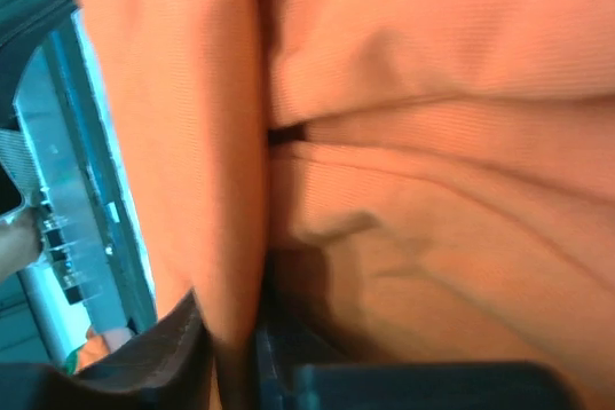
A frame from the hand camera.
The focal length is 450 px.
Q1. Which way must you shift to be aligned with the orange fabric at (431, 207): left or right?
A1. right

